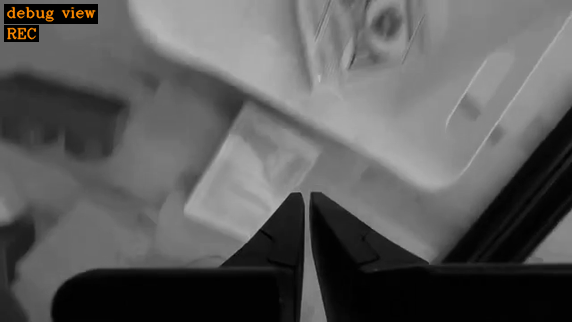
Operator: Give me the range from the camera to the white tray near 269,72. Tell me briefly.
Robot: It's roughly 8.1 inches from the lens.
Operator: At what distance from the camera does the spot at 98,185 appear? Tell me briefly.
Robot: 7.9 inches from the camera.
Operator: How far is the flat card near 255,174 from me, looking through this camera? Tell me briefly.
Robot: Maybe 8.3 inches.
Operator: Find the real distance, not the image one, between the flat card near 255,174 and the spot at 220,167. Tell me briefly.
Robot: Straight line: 1.0 inches.
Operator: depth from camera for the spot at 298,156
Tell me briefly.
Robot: Estimated at 8.4 inches.
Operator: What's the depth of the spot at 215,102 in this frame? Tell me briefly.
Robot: 8.1 inches.
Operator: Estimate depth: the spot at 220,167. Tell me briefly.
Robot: Roughly 8.0 inches from the viewpoint.
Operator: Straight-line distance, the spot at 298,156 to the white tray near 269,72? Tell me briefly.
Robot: ~2.5 inches
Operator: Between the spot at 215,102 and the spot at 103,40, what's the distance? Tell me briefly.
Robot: It's about 3.0 inches.
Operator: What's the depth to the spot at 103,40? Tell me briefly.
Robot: I'd estimate 7.0 inches.
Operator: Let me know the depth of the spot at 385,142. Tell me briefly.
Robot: That's 9.0 inches.
